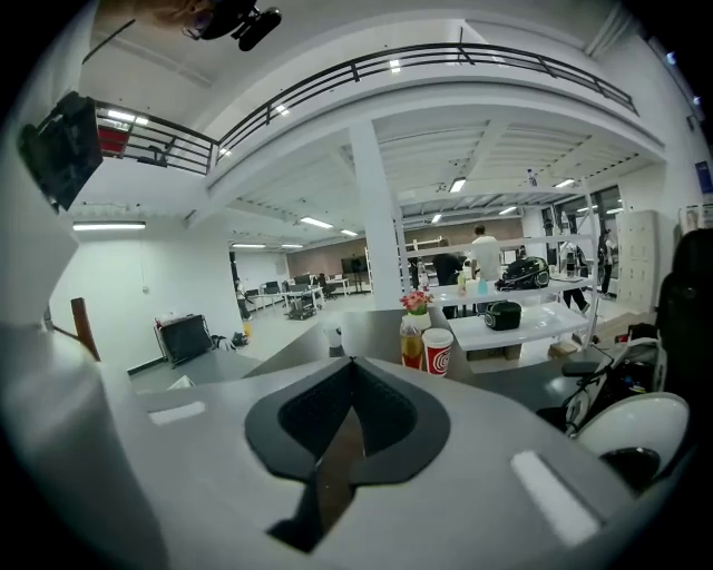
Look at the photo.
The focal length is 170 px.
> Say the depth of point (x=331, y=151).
roughly 1.53 m
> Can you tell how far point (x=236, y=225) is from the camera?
roughly 3.53 m
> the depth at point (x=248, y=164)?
roughly 1.51 m
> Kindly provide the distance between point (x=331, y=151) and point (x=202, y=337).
roughly 3.42 m
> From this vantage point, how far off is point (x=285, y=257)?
roughly 5.83 m
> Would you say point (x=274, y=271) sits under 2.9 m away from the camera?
no
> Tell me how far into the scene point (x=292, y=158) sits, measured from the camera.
roughly 1.44 m
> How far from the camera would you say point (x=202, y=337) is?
roughly 2.23 m
